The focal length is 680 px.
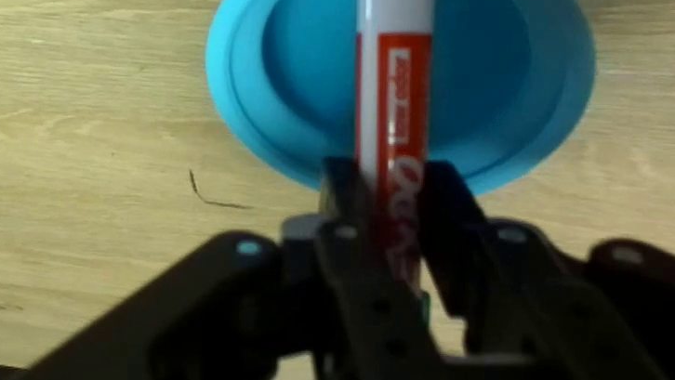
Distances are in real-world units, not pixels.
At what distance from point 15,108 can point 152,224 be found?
0.099m

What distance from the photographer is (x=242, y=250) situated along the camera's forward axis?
0.387 feet

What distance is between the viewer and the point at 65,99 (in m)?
0.298

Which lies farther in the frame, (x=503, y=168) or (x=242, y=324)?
(x=503, y=168)

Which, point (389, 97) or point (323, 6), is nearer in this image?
point (389, 97)

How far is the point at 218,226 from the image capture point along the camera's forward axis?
36.2cm

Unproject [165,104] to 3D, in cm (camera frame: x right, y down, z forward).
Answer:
(-7.6, -3.8, 29.4)

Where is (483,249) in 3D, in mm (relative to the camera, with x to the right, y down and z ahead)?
(26, 11, 131)

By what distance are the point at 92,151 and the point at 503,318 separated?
0.256 m

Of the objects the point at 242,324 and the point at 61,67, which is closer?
the point at 242,324

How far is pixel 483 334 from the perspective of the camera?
0.134m

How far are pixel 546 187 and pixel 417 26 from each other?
178 millimetres

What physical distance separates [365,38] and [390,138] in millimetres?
24

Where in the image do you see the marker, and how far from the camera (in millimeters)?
(397, 86), 156 millimeters

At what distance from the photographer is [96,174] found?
1.107 feet

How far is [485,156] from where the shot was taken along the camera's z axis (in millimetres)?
201

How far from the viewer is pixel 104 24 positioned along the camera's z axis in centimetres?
26.3

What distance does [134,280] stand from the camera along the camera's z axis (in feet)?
1.368
